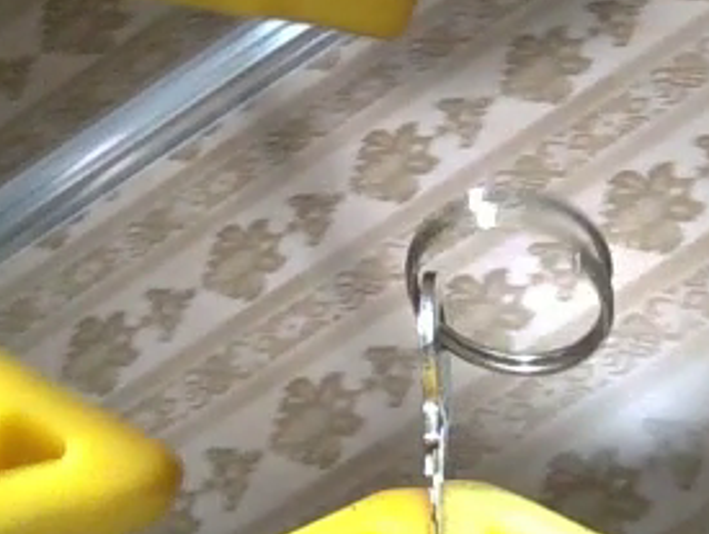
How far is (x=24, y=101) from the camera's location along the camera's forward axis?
0.79 meters

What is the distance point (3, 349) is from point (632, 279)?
514 millimetres

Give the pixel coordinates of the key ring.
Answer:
(514, 282)

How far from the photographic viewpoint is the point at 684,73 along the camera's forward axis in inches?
27.13

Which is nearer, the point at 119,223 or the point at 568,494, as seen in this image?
the point at 568,494

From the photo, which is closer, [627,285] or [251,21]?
[627,285]

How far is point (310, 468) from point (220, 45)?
1.137ft

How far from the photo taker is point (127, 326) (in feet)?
2.65

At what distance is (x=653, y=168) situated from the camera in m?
0.68

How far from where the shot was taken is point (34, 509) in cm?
8.0

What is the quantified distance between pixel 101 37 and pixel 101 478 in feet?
2.39

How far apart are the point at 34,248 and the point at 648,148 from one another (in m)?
0.52

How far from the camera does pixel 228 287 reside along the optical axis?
78.5cm

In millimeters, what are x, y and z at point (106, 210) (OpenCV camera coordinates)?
(-207, -49, 860)

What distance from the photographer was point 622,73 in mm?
709

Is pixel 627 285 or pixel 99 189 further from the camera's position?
pixel 99 189

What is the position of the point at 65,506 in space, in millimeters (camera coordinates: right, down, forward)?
(-22, 19, 82)

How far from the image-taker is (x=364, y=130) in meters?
0.78
